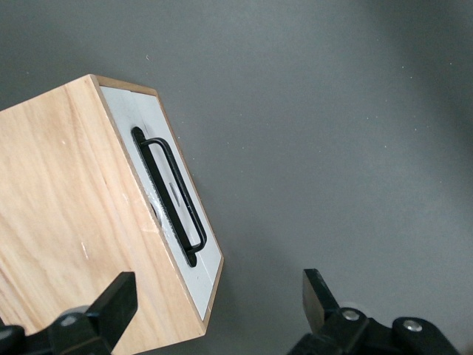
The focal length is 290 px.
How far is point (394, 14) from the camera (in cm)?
46.1
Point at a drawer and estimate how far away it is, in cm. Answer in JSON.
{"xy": [86, 214], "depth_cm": 34.3}
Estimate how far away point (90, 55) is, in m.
0.508
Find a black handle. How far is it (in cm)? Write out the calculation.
Location: (143, 143)
Edge pixels: (150, 138), (198, 251)
Size in pixels = sqrt((198 - 150)^2 + (251 - 138)^2) = 123 px
Physical size ≈ 16.4 cm
Distance = focal length * physical size / size in pixels = 290 * 16.4 / 123 = 38.7 cm
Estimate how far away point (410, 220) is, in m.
0.530
